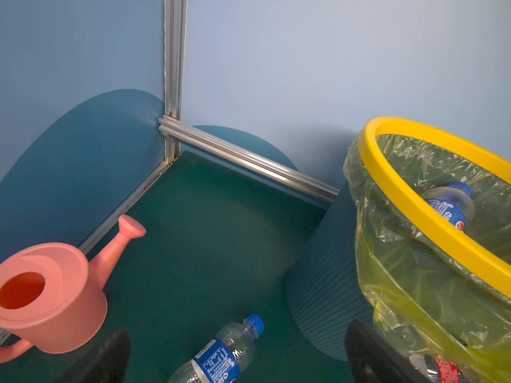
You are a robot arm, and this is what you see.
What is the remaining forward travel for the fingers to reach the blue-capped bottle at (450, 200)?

19.6 cm

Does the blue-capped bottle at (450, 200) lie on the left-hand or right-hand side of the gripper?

Right

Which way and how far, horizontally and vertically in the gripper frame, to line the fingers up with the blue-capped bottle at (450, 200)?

Right 28.7 cm / down 2.7 cm

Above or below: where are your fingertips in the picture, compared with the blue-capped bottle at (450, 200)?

Below

